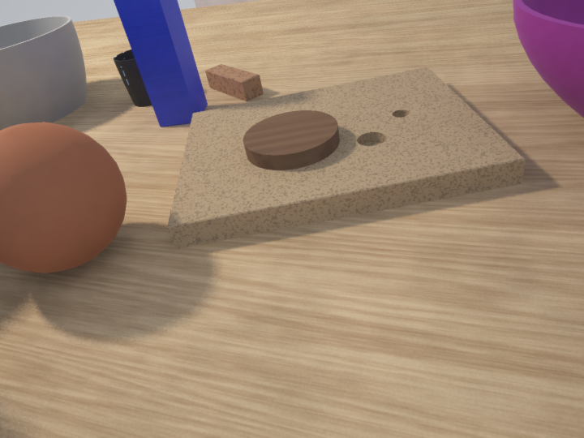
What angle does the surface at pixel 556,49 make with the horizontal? ~71 degrees.
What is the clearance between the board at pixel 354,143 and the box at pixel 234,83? ~0.036 m.
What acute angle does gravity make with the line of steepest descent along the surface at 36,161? ~52 degrees.
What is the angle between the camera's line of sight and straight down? ~54 degrees.
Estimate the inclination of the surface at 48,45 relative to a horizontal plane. ~88 degrees.
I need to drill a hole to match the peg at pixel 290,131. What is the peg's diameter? ~0.052 m.
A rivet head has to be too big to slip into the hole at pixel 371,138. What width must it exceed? ~0.015 m.
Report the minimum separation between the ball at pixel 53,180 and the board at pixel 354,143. ~0.020 m.
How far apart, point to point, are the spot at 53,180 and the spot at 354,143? ~0.143 m.
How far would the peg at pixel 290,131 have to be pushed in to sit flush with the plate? ~0.009 m.
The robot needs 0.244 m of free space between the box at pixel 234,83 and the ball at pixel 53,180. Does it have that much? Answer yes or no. No.
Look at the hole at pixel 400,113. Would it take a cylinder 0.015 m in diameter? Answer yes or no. No.
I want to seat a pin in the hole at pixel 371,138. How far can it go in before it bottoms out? ~0.006 m.
